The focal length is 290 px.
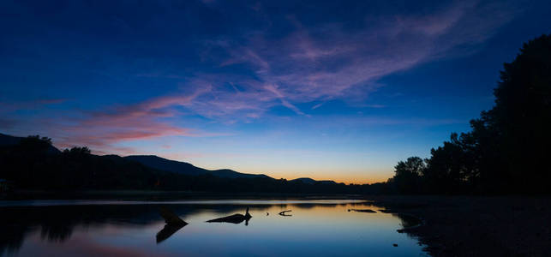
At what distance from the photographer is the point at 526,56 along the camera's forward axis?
38.4 m

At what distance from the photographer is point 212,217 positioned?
4062 cm

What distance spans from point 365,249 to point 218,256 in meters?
10.2

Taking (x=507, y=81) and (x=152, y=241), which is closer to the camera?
(x=152, y=241)

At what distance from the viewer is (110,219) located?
34.7 metres

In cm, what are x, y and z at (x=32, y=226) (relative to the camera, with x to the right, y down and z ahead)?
(-2230, 902, 2664)

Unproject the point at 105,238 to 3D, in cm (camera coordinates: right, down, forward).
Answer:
(-1374, 892, 2347)

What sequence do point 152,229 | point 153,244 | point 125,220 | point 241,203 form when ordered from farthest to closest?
point 241,203 → point 125,220 → point 152,229 → point 153,244

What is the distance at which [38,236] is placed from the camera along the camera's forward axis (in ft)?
73.6

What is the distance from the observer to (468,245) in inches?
704

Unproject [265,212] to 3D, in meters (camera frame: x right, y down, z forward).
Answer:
(-1.74, 14.31, 49.12)

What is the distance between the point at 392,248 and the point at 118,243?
20.1 meters

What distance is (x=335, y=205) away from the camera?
73.1m

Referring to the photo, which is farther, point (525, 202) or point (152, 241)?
point (525, 202)

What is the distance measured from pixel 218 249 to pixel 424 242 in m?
14.8

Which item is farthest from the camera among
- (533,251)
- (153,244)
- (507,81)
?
(507,81)

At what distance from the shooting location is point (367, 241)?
78.2ft

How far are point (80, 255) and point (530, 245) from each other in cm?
2587

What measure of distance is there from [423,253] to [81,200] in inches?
3017

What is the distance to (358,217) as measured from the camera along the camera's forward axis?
42938 mm

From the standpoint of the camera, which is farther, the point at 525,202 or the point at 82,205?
the point at 82,205

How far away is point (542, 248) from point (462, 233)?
25.6ft

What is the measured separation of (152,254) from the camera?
61.2ft
